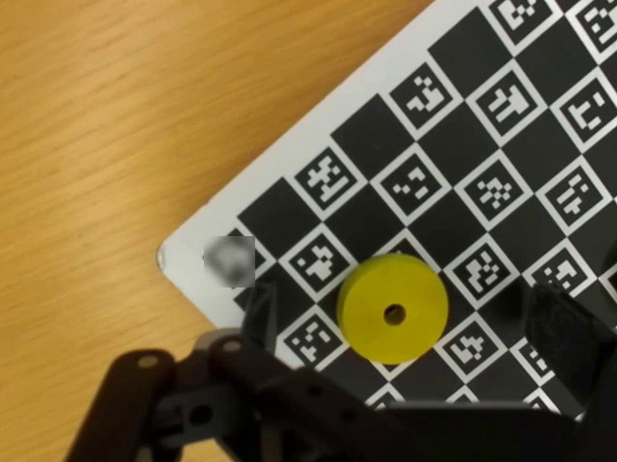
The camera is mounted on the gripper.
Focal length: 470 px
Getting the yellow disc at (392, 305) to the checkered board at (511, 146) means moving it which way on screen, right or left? Right
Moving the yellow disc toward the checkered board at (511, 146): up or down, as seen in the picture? Up
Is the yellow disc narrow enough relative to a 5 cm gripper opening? Yes
